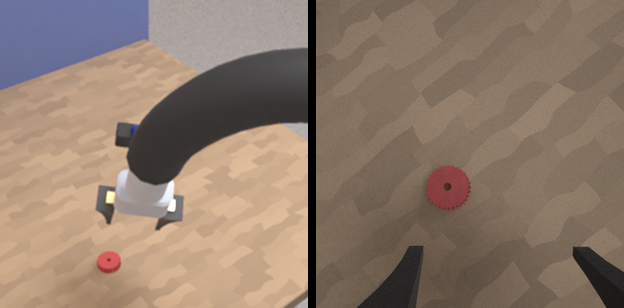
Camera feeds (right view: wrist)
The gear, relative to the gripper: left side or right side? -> left
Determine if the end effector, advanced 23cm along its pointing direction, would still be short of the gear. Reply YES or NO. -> NO
